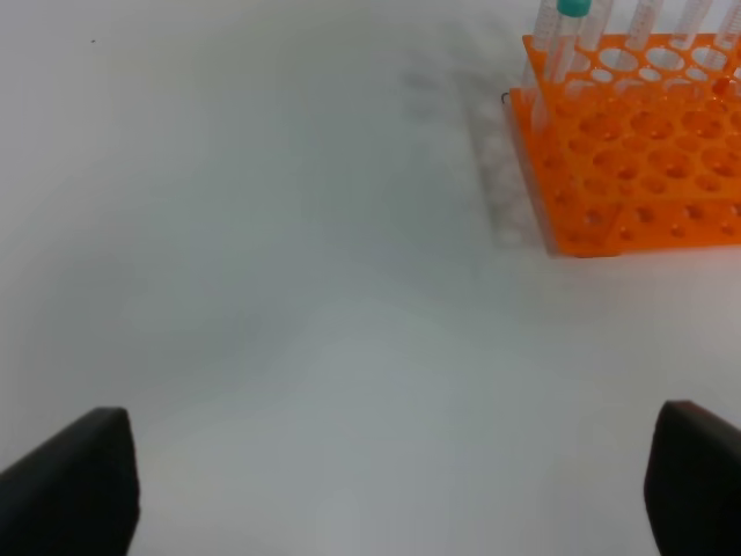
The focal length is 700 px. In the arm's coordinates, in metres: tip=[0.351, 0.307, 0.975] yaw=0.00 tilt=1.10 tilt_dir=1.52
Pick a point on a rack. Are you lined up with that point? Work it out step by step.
Rack: at (631, 139)
Where the gripper would land if it went straight down: below the image
Offset right in the image ≈ 0.151 m
Offset up in the image ≈ 0.254 m
Image right, in the arm's axes = (cos(yaw), sin(yaw)) = (cos(0.00), sin(0.00)) = (1.000, 0.000)
Image up, in the arm's axes = (-sin(yaw), cos(yaw)) = (0.000, 1.000)
Move = offset right × image right + offset up × image up = 0.151 × (1.000, 0.000) + 0.254 × (0.000, 1.000) = (0.151, 0.254) m
Target = tip + move = (0.351, 0.307) + (0.151, 0.254) = (0.502, 0.561) m
Length of the move = √(0.151² + 0.254²) = 0.295 m
Lined up (within 0.02 m)? 0.295 ≥ 0.02, so no
